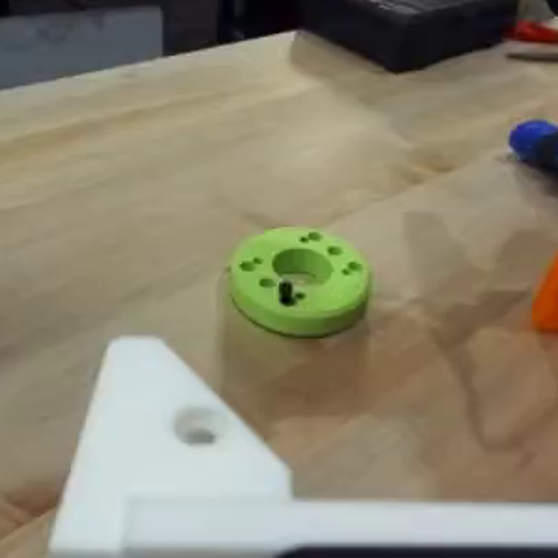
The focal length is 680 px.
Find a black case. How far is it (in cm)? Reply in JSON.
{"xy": [415, 6], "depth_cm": 73.5}
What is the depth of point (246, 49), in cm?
75.2
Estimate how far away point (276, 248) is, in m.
0.439
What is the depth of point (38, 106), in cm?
59.6
